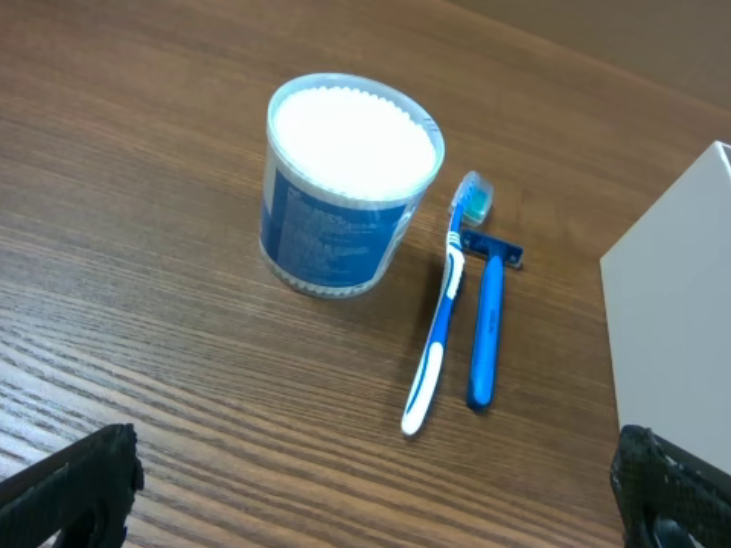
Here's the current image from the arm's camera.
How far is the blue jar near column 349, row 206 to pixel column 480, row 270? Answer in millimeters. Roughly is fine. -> 124
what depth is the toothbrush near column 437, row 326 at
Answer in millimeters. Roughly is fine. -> 259
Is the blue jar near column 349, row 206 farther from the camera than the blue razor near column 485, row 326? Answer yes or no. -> No.
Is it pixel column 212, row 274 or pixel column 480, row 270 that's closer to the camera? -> pixel column 212, row 274
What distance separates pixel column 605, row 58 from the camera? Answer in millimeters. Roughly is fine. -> 545
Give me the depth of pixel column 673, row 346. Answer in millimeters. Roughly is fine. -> 238
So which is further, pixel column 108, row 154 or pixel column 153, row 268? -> pixel column 108, row 154
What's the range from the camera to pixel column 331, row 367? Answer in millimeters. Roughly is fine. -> 239
